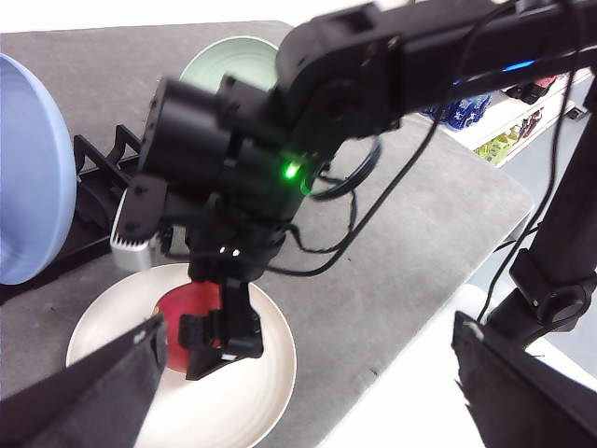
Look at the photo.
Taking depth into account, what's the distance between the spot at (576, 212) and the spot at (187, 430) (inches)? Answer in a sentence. The distance from the spot at (576, 212) to the spot at (187, 430) is 16 inches.
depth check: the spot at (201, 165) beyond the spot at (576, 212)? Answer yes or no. no
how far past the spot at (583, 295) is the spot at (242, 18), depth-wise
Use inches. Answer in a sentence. From the viewpoint, the spot at (242, 18) is farther than the spot at (583, 295) by approximately 24 inches.
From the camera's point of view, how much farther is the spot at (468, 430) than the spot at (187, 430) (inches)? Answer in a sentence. The range offset of the spot at (468, 430) beyond the spot at (187, 430) is 4 inches.
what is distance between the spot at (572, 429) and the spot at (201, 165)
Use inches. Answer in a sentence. The distance of the spot at (572, 429) from the spot at (201, 165) is about 8 inches.
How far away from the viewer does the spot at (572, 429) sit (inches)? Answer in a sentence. Looking through the camera, the spot at (572, 429) is about 3 inches away.
